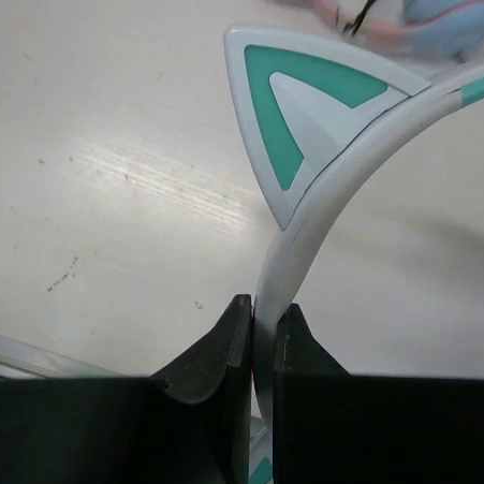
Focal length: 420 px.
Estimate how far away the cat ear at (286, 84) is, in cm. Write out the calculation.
Real span ≈ 3.9 cm
Edges: (231, 28), (346, 146)
Span in the image = √((346 − 231)² + (146 − 28)²) = 165 px
Depth = focal length × real span ÷ span in the image = 420 × 3.9 ÷ 165 = 9.9 cm
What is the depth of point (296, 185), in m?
0.110
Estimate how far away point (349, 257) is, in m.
0.395
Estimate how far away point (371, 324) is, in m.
0.399
